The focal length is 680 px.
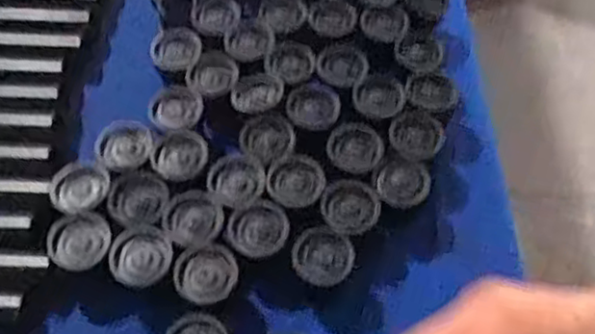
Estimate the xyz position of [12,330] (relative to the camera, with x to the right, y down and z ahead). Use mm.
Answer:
(-161, 92, 388)

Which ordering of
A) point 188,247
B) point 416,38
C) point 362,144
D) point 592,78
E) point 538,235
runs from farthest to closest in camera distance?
point 592,78 → point 538,235 → point 416,38 → point 362,144 → point 188,247

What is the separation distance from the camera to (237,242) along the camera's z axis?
0.397 metres

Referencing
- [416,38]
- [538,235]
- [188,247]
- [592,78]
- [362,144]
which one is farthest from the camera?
[592,78]

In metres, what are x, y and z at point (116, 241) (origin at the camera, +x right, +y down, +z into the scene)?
(-0.104, 0.043, 0.396)

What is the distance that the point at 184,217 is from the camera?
1.332ft

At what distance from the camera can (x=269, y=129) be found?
436 millimetres

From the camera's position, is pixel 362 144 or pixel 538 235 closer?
pixel 362 144

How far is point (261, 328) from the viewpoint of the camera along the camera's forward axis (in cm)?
39.8

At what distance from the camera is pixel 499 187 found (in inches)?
17.91

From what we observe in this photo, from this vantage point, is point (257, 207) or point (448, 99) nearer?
point (257, 207)

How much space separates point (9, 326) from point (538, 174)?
106.3 centimetres

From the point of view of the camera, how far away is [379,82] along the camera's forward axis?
464 millimetres

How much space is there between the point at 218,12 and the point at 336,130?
134mm

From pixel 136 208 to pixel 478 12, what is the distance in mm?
1209

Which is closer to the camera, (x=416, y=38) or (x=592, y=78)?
(x=416, y=38)

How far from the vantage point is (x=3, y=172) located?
0.433m

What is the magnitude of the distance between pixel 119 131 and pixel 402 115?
0.182m

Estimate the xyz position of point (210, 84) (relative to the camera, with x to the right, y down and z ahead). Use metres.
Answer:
(-0.059, -0.056, 0.463)

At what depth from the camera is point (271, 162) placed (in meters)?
0.423

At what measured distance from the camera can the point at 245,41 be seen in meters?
0.482

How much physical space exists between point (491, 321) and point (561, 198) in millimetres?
1055

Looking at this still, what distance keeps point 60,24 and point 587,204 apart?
103.3cm
